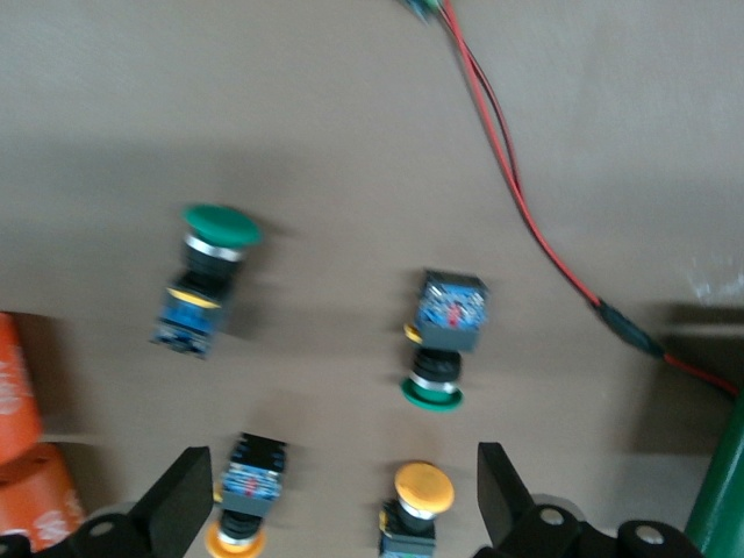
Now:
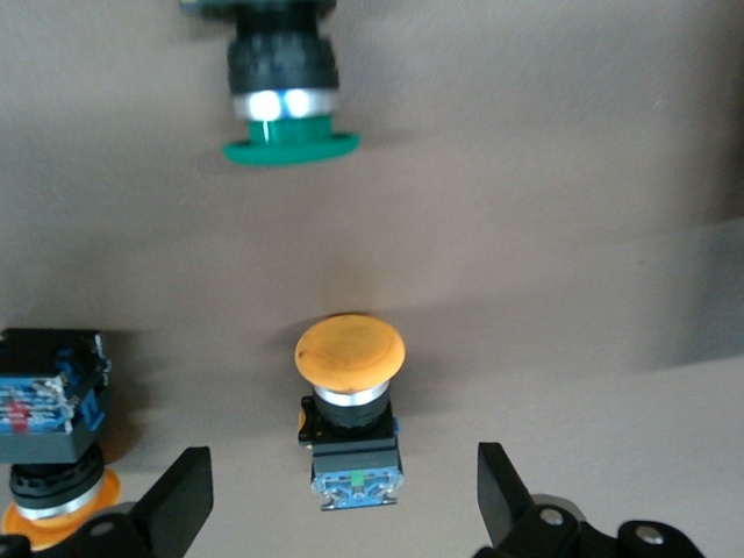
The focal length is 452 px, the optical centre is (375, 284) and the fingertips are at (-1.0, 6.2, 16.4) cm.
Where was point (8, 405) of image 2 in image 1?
[248, 480]
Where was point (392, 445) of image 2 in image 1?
[433, 544]
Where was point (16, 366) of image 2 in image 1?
[258, 461]
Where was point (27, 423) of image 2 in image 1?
[253, 492]
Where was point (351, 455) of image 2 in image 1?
[410, 544]
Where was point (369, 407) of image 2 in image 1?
[428, 520]
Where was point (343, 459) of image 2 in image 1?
[405, 546]
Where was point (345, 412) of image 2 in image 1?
[414, 520]
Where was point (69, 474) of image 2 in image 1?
[255, 522]
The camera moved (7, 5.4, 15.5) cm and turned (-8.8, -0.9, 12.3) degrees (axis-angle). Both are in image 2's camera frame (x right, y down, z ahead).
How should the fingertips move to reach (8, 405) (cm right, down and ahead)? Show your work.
Same point in image 1: (248, 480)
Lens distortion: small
With the camera's turn undone = (248, 480) rotated by (8.8, 0.9, -12.3) degrees = (297, 422)
Parallax in x = 297 - 8 = 289 px
Pixels from centre = 297 - 375 = -78 px
Depth = (focal length · move right - pixels from centre · move ahead) / parallax = (452 · 7 - (-78) · 15.5) / 289 = (3164 - (-1209)) / 289 = 4373 / 289 = 15.1 cm
Right of the camera ≈ -12.4 cm
Down from the camera ≈ 4.1 cm
Offset = (right, down, depth) - fingertips = (-12.4, 4.1, 15.1) - (-1.0, 6.2, 16.4) = (-11.4, -2.1, -1.3) cm
Is that point where the fingertips would close? no
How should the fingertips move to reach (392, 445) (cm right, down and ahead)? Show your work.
Same point in image 1: (433, 544)
Lens distortion: small
With the camera's turn undone = (433, 544) rotated by (8.8, 0.9, -12.3) degrees = (479, 442)
Parallax in x = 479 - 392 = 87 px
Pixels from centre = 479 - 375 = 104 px
Depth = (focal length · move right - pixels from centre · move ahead) / parallax = (452 · 7 - 104 · 15.5) / 87 = (3164 - 1612) / 87 = 1552 / 87 = 17.8 cm
Right of the camera = (x - centre x) · depth / focal length = (392 - 375) · 17.8 / 452 = 0.7 cm
Down from the camera = (y - centre y) · depth / focal length = (445 - 284) · 17.8 / 452 = 6.3 cm
Offset = (right, down, depth) - fingertips = (0.7, 6.3, 17.8) - (-1.0, 6.2, 16.4) = (1.7, 0.1, 1.4) cm
Is that point where the fingertips would close? maybe
